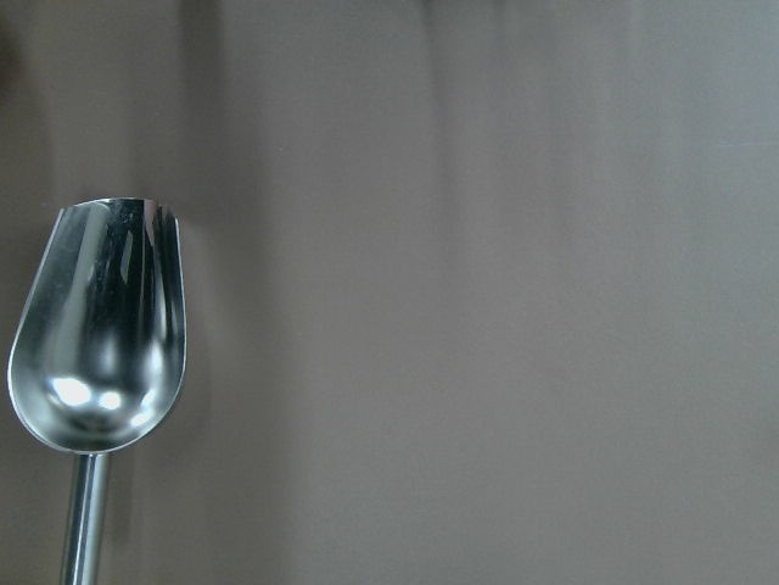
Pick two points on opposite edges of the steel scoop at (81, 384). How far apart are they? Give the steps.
Physical span ≈ 9.0 cm
Edges: (9, 364), (169, 410)
Apparent span = √((169 - 9)² + (410 - 364)²) = 166 px
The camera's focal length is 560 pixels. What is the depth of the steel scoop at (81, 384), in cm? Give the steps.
Depth = focal length · physical span / apparent span = 560 · 9.0 / 166 = 30.4 cm
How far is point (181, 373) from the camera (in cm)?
31.8
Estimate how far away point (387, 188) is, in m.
0.346
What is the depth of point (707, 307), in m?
0.347
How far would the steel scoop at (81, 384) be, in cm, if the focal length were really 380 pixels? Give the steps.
Depth = focal length · physical span / apparent span = 380 · 9.0 / 166 = 20.6 cm
